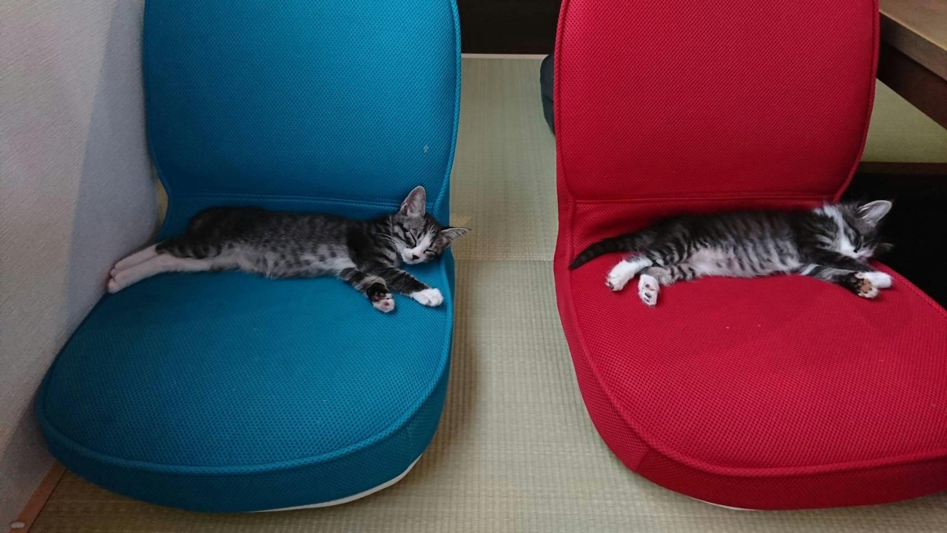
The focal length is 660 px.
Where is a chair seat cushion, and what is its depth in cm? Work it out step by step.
Location: (247, 391)
Edges: (40, 405), (446, 374)
Size in the image = sqrt((446 - 40)^2 + (405 - 374)^2) = 407 px
Physical size: about 45.0 cm
Distance from the camera = focal length * physical size / size in the image = 660 * 45.0 / 407 = 73.0 cm
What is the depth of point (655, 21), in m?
0.816
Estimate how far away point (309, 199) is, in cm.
93.6
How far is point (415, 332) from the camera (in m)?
0.804
